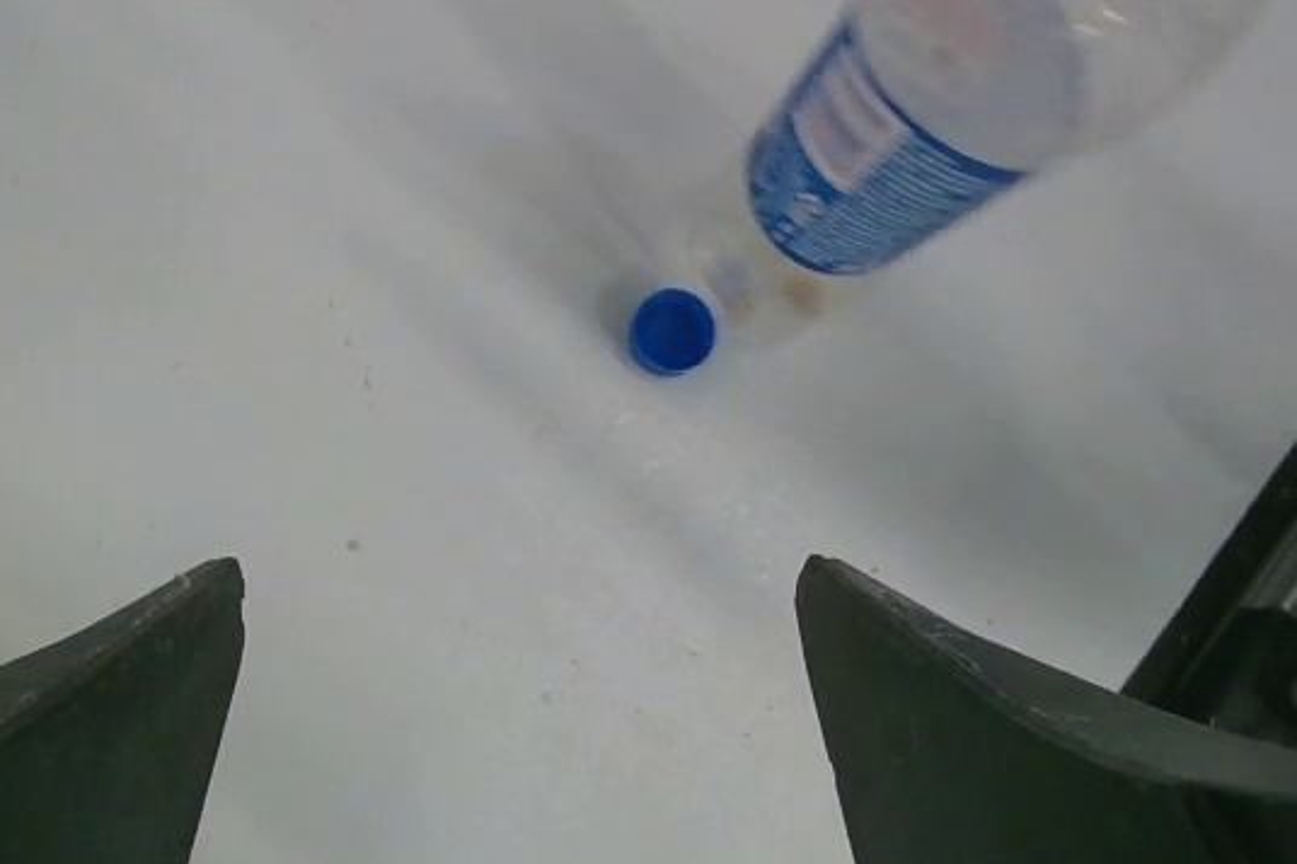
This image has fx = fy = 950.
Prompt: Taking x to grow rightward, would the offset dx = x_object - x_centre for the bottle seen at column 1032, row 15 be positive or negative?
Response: Positive.

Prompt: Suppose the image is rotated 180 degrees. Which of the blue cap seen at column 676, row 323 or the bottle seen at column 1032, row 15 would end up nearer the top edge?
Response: The blue cap.

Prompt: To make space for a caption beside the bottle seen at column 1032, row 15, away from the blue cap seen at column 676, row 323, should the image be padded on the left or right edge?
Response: Right.

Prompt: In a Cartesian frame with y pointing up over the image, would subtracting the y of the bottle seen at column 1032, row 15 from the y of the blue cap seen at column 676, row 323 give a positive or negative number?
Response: Negative.

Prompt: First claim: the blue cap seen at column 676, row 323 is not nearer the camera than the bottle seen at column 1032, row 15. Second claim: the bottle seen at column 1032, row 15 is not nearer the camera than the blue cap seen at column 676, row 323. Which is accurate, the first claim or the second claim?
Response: The first claim.

